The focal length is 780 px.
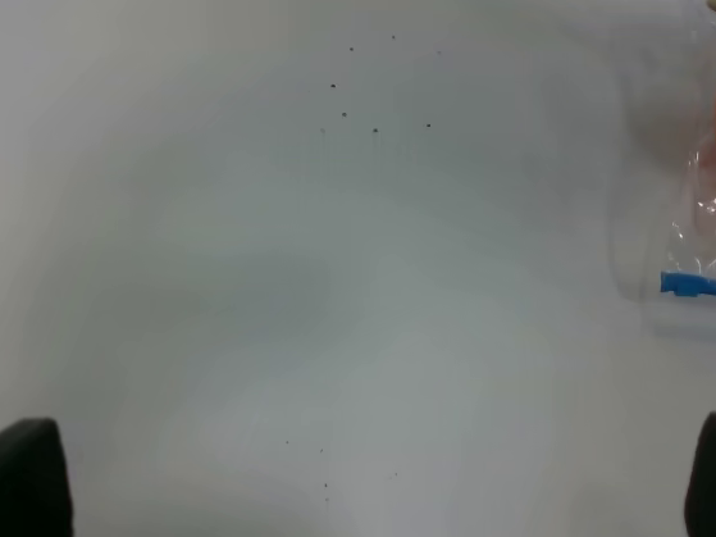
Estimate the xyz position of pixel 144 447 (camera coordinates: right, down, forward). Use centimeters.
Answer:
(-10.1, 8.5, 37.0)

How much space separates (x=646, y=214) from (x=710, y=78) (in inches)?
4.81

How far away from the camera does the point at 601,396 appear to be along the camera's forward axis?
1.255 feet

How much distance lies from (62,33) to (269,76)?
0.147m

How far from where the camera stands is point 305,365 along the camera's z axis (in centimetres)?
39.2

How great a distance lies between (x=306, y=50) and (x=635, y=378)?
292mm

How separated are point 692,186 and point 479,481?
219mm

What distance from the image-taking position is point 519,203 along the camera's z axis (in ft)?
1.467

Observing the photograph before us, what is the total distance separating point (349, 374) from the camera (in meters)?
0.389

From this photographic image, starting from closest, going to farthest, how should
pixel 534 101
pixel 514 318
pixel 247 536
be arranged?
pixel 247 536
pixel 514 318
pixel 534 101

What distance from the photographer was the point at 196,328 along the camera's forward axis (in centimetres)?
40.4

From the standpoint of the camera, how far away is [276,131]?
0.479 metres

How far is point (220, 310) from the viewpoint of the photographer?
0.410 meters

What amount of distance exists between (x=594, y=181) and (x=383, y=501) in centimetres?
22.4

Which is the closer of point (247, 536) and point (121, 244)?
point (247, 536)

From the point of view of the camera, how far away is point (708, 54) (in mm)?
511

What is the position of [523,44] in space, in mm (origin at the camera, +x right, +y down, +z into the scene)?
(109, -148, 518)

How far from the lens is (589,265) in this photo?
424 mm

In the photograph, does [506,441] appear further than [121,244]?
No

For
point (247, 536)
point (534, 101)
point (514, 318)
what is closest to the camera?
point (247, 536)

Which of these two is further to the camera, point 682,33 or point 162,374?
point 682,33

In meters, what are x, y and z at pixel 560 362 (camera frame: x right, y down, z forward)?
(0.101, 0.047, 0.393)

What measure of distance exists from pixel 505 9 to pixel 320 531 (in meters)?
0.368
